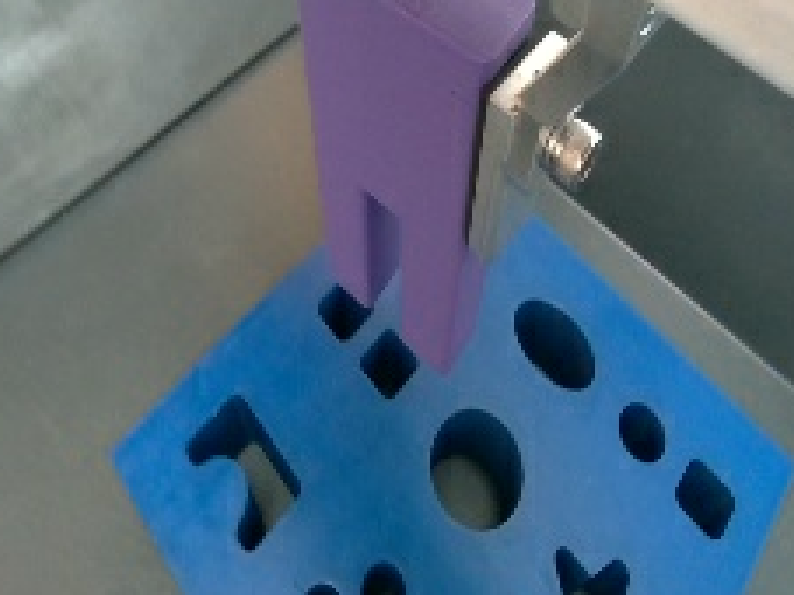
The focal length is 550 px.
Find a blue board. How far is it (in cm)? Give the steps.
Location: (617, 477)
Edge pixels: (117, 458), (785, 458)
Span in pixels = 785 − 117 = 668 px
Physical span ≈ 31.2 cm
Depth = focal length × physical span / span in pixels = 550 × 31.2 / 668 = 25.7 cm
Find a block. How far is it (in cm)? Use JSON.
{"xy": [403, 33], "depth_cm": 11.3}
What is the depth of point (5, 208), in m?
0.348
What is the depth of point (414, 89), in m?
0.120
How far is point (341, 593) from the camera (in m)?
0.226
